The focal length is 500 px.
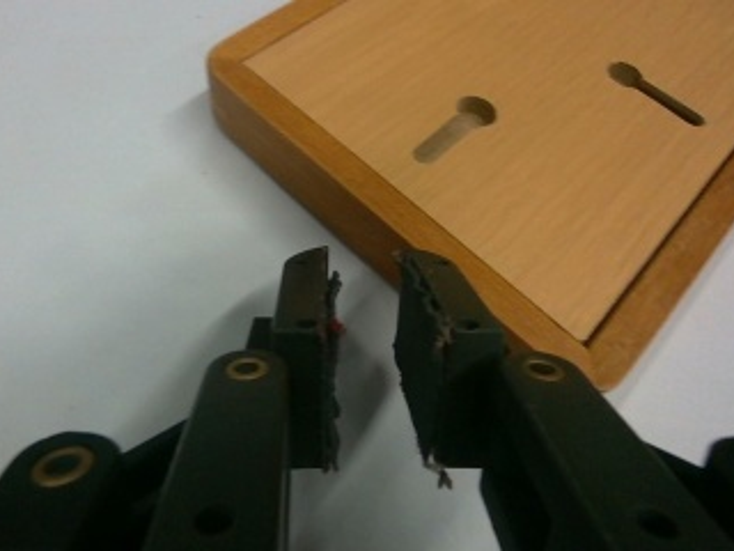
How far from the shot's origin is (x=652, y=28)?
0.15 meters

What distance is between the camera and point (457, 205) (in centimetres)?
11.4

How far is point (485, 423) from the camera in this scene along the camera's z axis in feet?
0.24

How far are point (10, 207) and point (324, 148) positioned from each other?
0.08m

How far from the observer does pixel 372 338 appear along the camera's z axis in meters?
0.12

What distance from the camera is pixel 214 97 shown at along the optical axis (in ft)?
0.43

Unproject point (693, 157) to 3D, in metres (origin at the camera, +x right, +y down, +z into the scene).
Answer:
(0.081, -0.030, 0.132)

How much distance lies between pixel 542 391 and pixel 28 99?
0.15 metres

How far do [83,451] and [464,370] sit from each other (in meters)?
0.05

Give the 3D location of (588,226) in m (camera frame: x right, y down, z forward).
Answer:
(0.049, -0.011, 0.117)

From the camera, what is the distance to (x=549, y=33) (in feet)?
0.48

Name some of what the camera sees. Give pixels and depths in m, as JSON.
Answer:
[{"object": "wooden board", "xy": [567, 148], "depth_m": 0.127}]

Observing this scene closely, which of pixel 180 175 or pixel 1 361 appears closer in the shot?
pixel 1 361

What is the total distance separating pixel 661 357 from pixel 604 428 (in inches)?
3.31

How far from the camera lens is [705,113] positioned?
0.14 metres

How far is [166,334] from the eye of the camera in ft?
0.36
